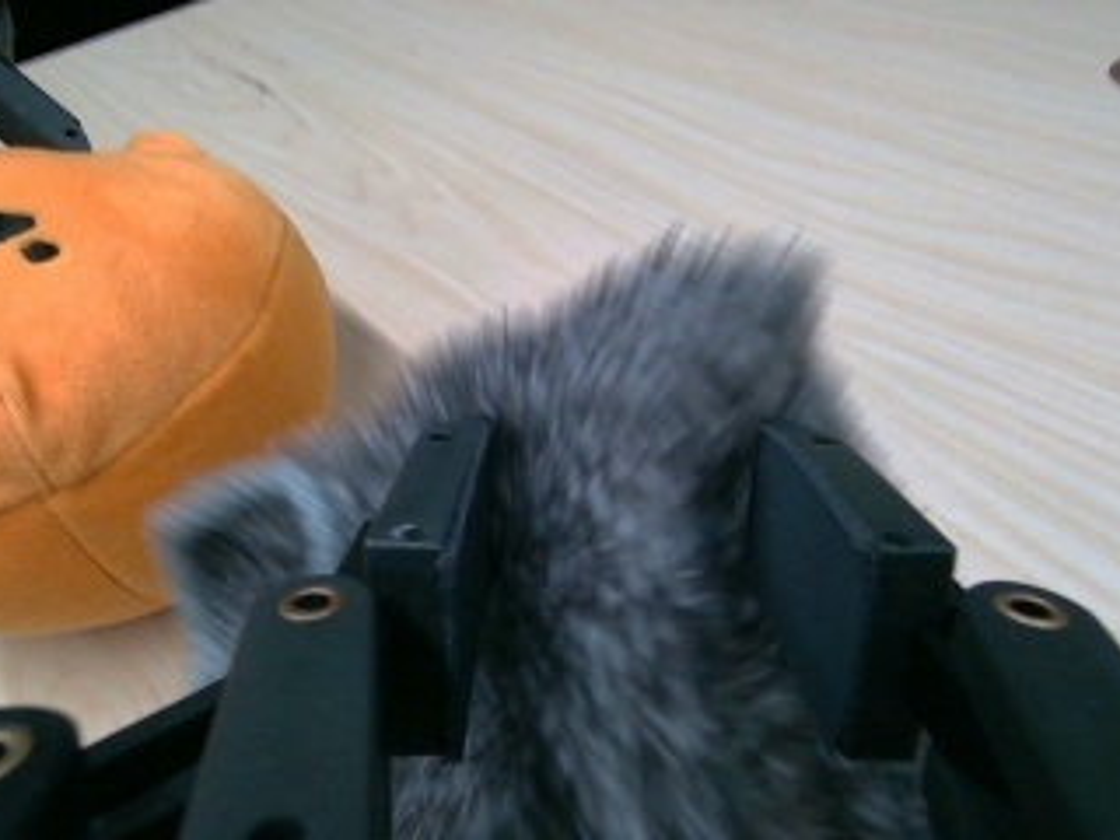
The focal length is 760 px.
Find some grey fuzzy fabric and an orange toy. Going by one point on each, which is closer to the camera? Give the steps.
Grey fuzzy fabric: pixel (638, 740), depth ≈ 9.0 cm
Orange toy: pixel (71, 327), depth ≈ 13.7 cm
Depths: 9.0 < 13.7
Closer to the camera: grey fuzzy fabric
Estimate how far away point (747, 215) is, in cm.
28.2
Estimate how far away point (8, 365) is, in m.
0.14
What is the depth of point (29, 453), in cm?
13.5
